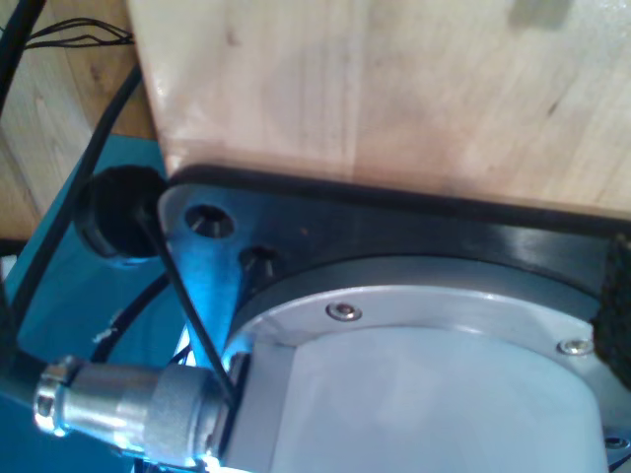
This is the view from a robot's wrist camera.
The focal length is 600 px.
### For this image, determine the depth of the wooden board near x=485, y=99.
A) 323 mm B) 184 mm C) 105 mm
C

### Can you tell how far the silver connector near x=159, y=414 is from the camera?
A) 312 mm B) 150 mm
B

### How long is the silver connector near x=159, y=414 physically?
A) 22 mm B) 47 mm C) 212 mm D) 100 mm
B

